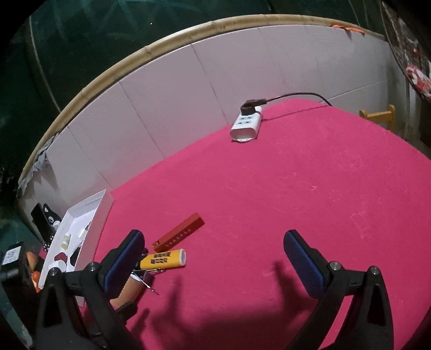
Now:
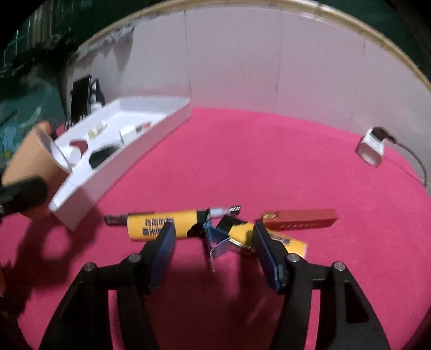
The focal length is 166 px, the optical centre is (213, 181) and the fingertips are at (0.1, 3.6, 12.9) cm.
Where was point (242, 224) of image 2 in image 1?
[144, 257]
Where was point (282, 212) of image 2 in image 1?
[162, 237]
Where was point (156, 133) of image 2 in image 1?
[97, 225]
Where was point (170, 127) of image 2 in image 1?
[104, 215]
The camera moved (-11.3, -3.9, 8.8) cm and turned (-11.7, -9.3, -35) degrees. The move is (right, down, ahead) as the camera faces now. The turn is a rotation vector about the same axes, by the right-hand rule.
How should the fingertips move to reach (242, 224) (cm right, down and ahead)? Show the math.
Same point in image 1: (144, 257)
Lens distortion: too large to triangulate
Depth by eye ≈ 13.7 cm
Right of the camera = (x - centre x) · depth / focal length = (242 - 213) · 13.7 / 166 = 2.4 cm
Down from the camera = (y - centre y) · depth / focal length = (224 - 181) · 13.7 / 166 = 3.5 cm
From the fingertips = (right, down, depth) - fingertips = (2.4, 3.5, 13.7) - (0.1, 3.6, 12.9) = (2.3, -0.1, 0.8) cm
Would the fingertips close on that exact spot? maybe
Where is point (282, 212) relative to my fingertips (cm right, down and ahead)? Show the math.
Same point in image 1: (162, 237)
Lens distortion: too large to triangulate
Depth by eye ≈ 13.7 cm
Right of the camera ≈ 6.1 cm
Down from the camera ≈ 2.7 cm
From the fingertips = (right, down, depth) - fingertips = (6.1, 2.7, 13.7) - (0.1, 3.6, 12.9) = (6.0, -0.9, 0.8) cm
Would the fingertips close on that exact spot? no
